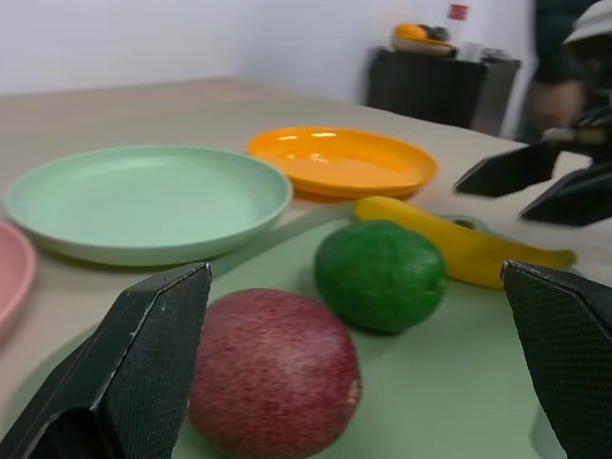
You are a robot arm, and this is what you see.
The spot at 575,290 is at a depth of 74 millimetres.
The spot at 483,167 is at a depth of 280 millimetres.
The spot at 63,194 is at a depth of 323 millimetres.
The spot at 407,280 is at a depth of 190 millimetres.
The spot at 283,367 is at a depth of 126 millimetres.
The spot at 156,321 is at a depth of 72 millimetres.
